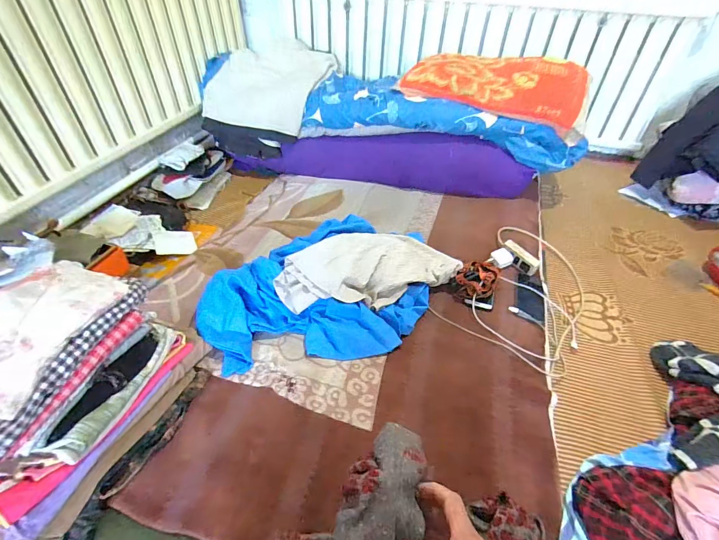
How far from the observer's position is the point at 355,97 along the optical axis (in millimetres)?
1374

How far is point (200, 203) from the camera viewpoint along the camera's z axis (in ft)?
4.652

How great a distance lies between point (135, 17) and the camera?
4.116ft

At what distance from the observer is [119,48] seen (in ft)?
3.989

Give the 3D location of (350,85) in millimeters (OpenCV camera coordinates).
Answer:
(-37, -766, 1505)

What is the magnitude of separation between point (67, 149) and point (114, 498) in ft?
3.303

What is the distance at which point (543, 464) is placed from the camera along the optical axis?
675 mm

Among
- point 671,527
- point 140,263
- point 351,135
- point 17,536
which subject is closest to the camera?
point 17,536

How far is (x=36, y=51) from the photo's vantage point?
98.3cm

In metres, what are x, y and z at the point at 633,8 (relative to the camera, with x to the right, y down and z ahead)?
(1.127, -1.071, 1.491)

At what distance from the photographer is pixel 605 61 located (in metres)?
1.492

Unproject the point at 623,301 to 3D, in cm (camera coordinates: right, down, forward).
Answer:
(74.6, 8.9, 102.8)

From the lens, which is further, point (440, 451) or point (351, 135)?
point (351, 135)

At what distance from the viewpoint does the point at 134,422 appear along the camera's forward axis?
2.176 feet

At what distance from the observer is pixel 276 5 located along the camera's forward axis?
5.884 ft

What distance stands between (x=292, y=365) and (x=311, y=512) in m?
0.299

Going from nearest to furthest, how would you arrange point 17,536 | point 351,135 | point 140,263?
point 17,536 < point 140,263 < point 351,135

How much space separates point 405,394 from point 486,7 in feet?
5.162

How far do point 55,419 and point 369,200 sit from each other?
3.688 feet

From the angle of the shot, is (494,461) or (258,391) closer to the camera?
(494,461)

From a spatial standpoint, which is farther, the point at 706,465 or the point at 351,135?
the point at 351,135

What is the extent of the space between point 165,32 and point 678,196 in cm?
201.4
